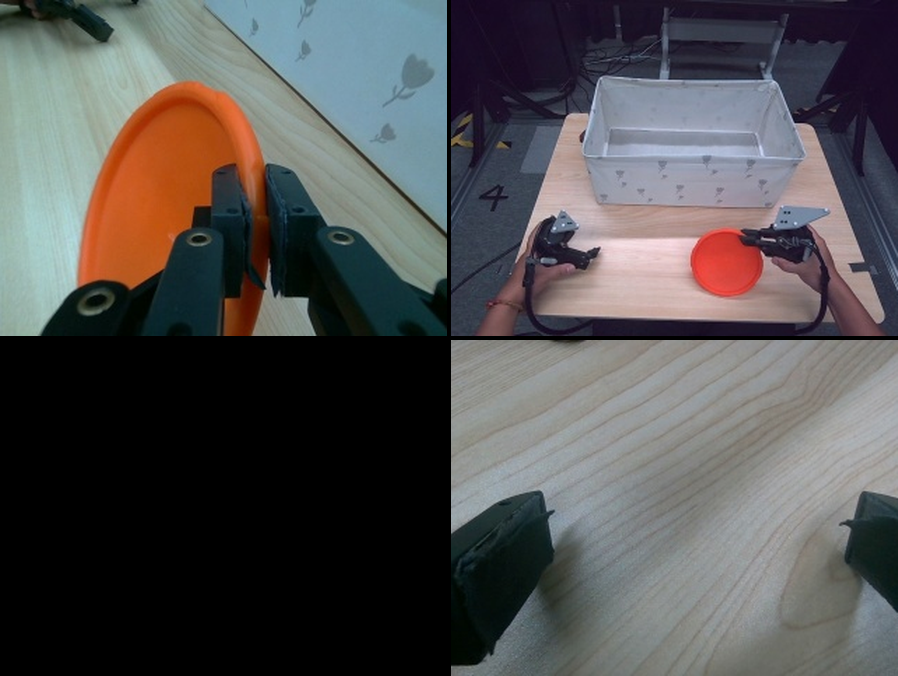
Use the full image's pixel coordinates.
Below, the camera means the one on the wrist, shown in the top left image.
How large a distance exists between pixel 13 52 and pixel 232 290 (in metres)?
0.394

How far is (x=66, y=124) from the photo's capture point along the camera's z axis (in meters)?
0.270

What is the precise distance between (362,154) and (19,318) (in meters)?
0.255

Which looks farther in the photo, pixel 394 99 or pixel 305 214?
pixel 394 99

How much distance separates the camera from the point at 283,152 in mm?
240

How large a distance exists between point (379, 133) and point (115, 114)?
21.7 centimetres

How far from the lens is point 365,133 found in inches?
8.53

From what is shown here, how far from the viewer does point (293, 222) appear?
0.247 ft

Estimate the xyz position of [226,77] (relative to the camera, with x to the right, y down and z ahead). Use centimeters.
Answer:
(0.4, -8.9, 29.9)

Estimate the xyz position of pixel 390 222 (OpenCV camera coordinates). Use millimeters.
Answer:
(111, 37, 200)

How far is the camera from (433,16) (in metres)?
0.145

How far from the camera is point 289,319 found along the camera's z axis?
16.9 cm

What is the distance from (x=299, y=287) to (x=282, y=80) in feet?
0.807

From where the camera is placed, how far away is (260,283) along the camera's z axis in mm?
88

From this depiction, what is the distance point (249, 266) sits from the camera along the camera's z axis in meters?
0.087

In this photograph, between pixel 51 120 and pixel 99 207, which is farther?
pixel 51 120

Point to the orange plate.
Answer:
(161,203)

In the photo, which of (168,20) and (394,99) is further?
(168,20)
